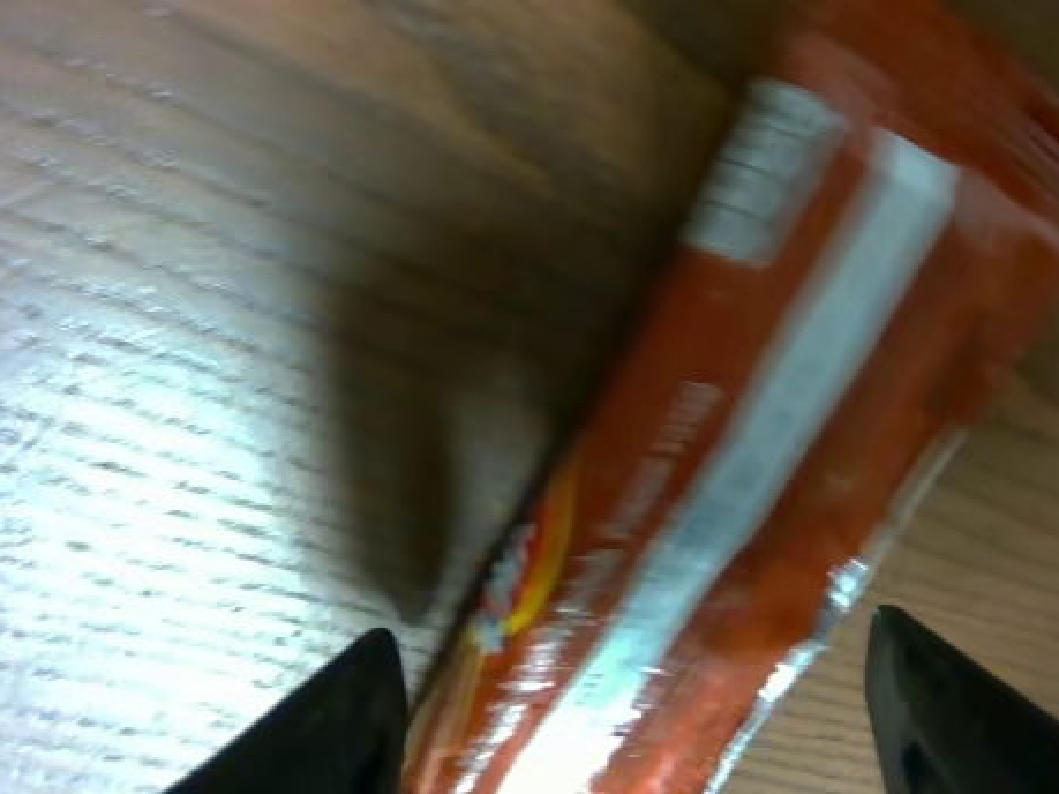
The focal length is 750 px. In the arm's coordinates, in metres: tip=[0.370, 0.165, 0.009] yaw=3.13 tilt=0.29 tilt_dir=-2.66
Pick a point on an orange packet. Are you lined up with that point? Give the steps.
Orange packet: pixel (857, 298)
Spot straight below the gripper: (595, 640)
Offset right in the picture: about 0.035 m
Offset up in the picture: about 0.047 m
Picture right, in the arm's axes = (cos(yaw), sin(yaw)) = (cos(3.13), sin(3.13)) = (-1.000, 0.012)
Picture up, in the arm's axes = (-sin(yaw), cos(yaw)) = (-0.012, -1.000)
Move = offset right * picture right + offset up * picture up = 0.035 * (-1.000, 0.012) + 0.047 * (-0.012, -1.000) = (-0.036, -0.047) m
Goal = tip + move = (0.370, 0.165) + (-0.036, -0.047) = (0.334, 0.118) m
Length of the move = sqrt((-0.036)^2 + (-0.047)^2) = 0.059 m
Lined up (within 0.02 m)? 0.059 >= 0.02, so no
